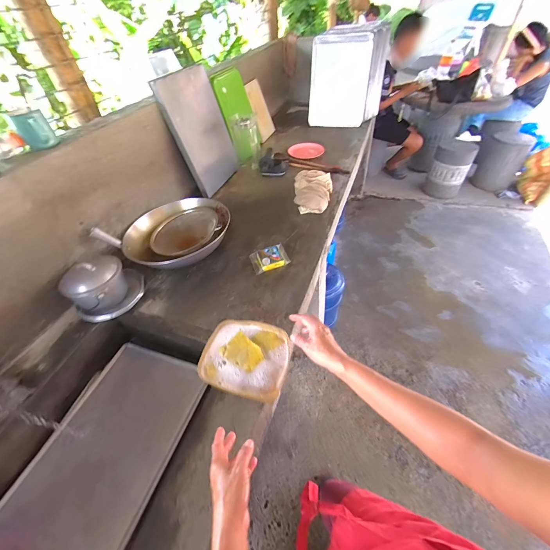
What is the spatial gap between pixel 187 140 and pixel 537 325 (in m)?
1.949

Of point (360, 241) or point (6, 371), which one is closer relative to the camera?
point (6, 371)

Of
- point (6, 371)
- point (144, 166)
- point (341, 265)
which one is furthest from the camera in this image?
point (341, 265)

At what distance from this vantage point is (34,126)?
25.54 inches

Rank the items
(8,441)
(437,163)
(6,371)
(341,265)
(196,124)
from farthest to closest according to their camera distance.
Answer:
(437,163)
(341,265)
(196,124)
(6,371)
(8,441)

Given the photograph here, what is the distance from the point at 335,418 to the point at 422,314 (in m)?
0.762

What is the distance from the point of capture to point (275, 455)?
112.1 cm

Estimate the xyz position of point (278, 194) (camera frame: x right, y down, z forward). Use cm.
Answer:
(1.4, -34.9, 116.4)

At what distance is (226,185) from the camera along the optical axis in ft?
4.120

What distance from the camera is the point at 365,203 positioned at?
6.907 ft

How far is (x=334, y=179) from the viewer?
1228 millimetres

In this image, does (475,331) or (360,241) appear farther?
(360,241)

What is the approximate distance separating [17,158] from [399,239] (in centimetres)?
195.6

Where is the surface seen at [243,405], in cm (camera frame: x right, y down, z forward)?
(-7.1, 29.6, 60.9)

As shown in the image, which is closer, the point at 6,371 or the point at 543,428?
the point at 6,371

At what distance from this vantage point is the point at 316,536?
0.945m

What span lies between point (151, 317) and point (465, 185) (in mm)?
2421

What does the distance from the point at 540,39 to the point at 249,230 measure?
6.571ft

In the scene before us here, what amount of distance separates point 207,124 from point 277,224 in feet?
1.777

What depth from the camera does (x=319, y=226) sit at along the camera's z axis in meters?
1.010

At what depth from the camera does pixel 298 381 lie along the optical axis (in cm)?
129.3

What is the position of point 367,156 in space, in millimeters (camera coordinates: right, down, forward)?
(694, -887, 2003)

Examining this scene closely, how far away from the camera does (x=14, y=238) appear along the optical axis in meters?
0.660
